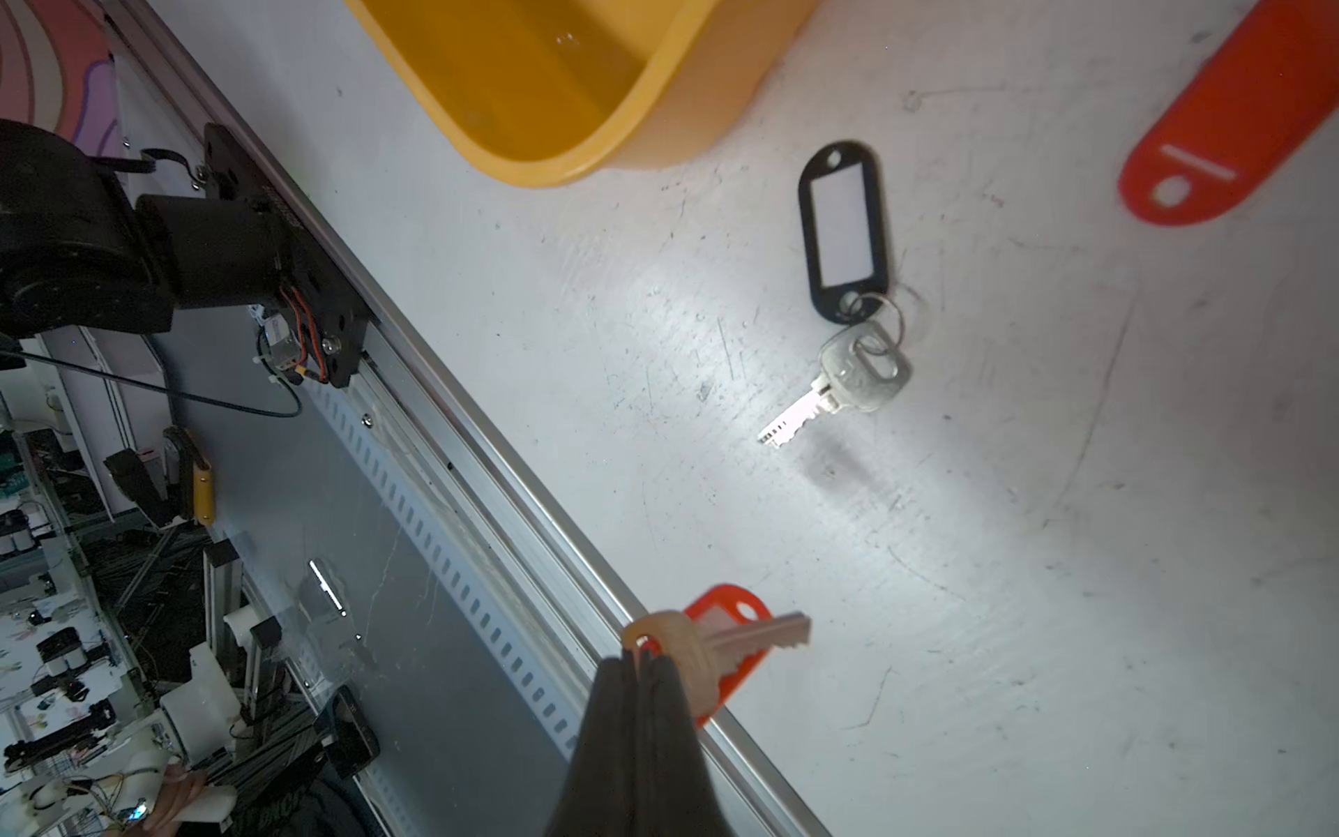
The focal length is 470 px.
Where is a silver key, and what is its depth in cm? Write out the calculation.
Pixel: (862, 364)
Edges: (758, 441), (894, 345)
Span in pixels = √((894 - 758)² + (441 - 345)²) = 166 px
True span ≈ 5.4 cm
Depth = focal length · true span / span in pixels = 470 · 5.4 / 166 = 15.3 cm
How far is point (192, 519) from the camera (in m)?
0.624
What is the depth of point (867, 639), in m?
0.171
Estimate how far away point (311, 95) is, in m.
0.273
